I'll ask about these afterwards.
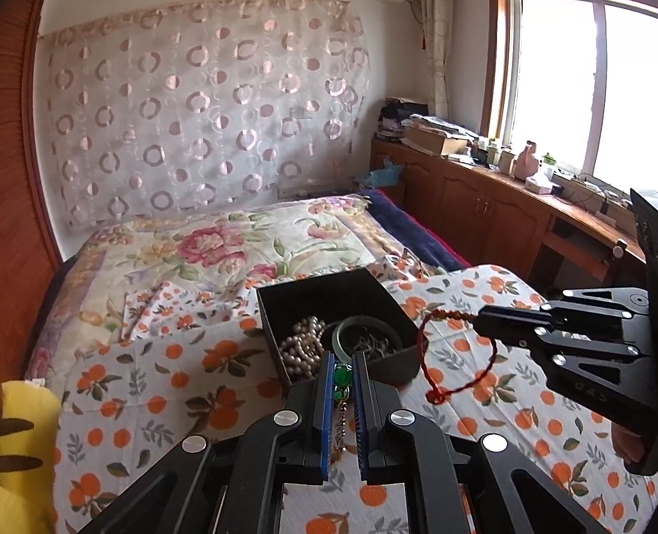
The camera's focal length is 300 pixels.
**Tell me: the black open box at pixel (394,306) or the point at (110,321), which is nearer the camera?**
The black open box at pixel (394,306).

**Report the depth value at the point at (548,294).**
133.0 centimeters.

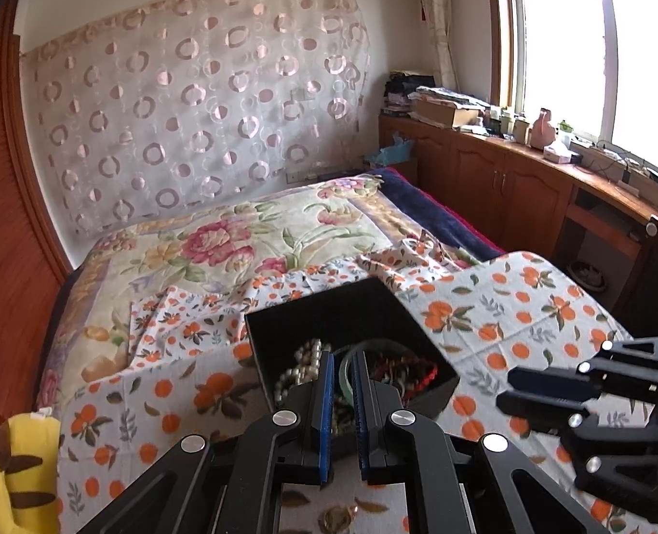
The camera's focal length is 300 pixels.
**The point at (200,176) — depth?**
177.4 centimeters.

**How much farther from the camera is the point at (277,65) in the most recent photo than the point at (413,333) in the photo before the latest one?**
130.5 centimeters.

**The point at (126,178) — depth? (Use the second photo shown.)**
154.0 centimeters.

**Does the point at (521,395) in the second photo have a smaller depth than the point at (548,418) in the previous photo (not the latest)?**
Yes.

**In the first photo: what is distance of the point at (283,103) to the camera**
179.2 centimeters.

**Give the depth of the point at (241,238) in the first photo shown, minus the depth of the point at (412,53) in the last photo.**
-69.5 centimeters.

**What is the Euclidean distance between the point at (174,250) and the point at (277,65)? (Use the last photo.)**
138.0 centimeters.

